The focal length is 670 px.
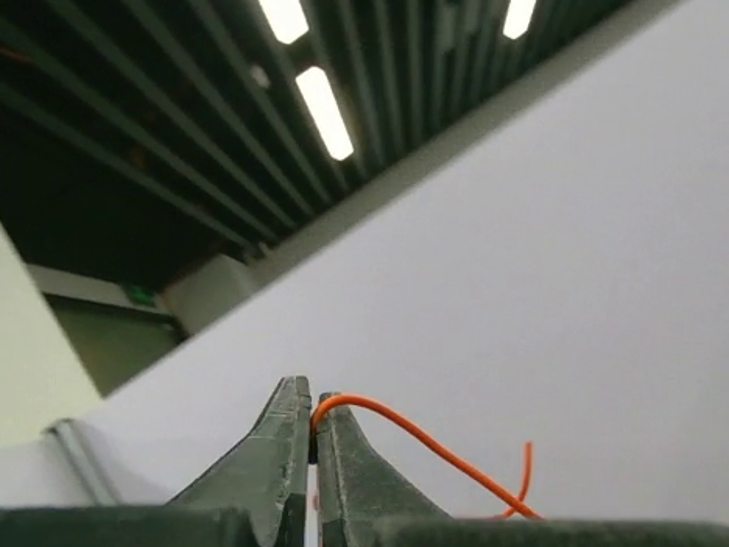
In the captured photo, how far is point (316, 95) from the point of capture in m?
3.066

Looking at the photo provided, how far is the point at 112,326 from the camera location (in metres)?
3.322

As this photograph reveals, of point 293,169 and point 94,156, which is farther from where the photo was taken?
point 293,169

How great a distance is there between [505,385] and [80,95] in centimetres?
194.3

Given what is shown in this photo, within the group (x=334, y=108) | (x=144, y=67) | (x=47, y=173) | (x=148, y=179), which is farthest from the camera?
(x=334, y=108)

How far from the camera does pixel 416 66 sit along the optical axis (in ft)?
11.363

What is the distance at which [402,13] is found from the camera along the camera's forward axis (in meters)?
3.015

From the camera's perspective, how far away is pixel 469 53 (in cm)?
366.6

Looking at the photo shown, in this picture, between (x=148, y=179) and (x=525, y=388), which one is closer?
(x=525, y=388)

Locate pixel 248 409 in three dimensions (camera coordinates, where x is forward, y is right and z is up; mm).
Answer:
(752, -133, -154)

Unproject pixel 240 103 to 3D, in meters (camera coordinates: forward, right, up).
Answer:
(2.782, -0.514, 0.695)

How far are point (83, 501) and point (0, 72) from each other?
5.475 feet

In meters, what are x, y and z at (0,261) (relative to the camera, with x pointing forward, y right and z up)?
(1.451, -0.815, 0.029)

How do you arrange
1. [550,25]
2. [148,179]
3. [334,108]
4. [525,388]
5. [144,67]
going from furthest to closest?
[550,25], [334,108], [148,179], [144,67], [525,388]

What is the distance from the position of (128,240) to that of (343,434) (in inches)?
131.03

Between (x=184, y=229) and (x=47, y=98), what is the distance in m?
1.377

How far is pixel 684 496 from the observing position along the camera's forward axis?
708mm

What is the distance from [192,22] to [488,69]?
2.160m

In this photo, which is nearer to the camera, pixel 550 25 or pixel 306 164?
pixel 306 164

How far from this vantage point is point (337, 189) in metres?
4.105

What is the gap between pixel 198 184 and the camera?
122.06 inches

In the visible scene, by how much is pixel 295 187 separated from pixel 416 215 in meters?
3.047

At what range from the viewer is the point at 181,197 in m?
3.110
